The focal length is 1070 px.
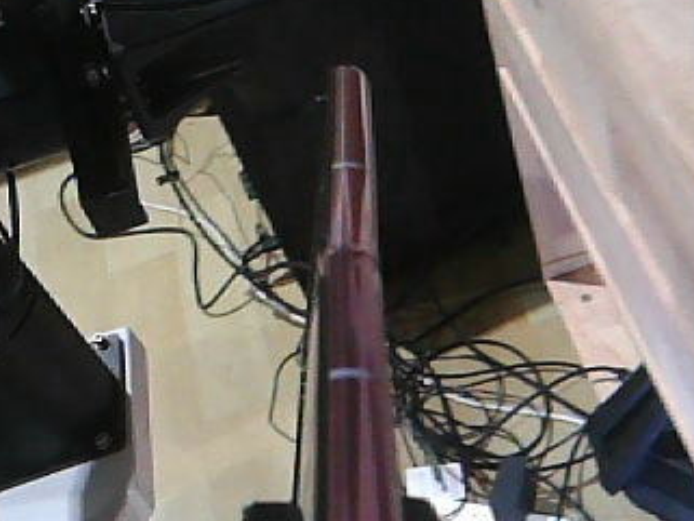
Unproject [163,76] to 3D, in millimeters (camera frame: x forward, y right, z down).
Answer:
(420, -71, -71)

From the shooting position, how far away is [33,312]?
0.54m

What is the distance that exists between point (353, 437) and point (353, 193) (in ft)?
0.17

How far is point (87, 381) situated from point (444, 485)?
2.887ft

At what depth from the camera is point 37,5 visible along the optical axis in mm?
412

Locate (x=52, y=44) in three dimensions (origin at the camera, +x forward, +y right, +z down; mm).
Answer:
(410, -111, -82)

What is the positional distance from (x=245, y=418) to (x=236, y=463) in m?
0.07

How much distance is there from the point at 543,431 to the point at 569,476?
81 mm

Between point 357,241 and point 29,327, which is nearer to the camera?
point 357,241

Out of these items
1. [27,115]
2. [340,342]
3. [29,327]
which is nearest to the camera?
[340,342]

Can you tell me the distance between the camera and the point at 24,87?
409 millimetres

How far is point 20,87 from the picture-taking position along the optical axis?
409 millimetres

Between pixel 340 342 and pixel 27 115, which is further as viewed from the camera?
pixel 27 115

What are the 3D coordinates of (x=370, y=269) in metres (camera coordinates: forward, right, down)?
(0.132, 0.003, 0.001)

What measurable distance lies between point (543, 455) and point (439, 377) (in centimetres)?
20.0

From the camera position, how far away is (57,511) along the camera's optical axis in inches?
21.95

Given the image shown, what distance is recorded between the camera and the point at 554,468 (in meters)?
1.35

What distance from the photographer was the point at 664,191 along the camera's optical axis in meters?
0.54

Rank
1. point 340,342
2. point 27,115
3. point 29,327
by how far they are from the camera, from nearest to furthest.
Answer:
point 340,342 → point 27,115 → point 29,327

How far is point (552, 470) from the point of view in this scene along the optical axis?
134.8 centimetres

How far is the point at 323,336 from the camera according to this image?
12.0 centimetres

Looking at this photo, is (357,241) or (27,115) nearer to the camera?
(357,241)

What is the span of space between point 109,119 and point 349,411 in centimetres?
34.0
